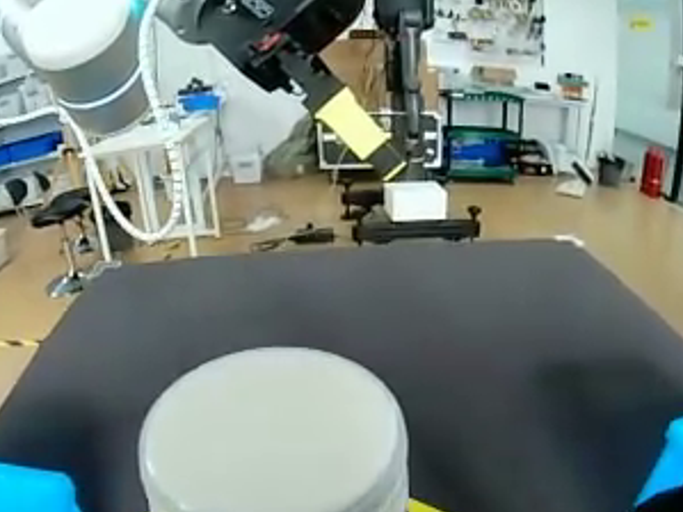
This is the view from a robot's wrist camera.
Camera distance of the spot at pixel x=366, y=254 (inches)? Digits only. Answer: 24.2
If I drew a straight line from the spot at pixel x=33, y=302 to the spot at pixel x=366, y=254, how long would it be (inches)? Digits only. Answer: 86.1
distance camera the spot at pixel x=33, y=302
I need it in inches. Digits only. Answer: 82.6
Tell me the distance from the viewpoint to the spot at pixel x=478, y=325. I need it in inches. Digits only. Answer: 18.0
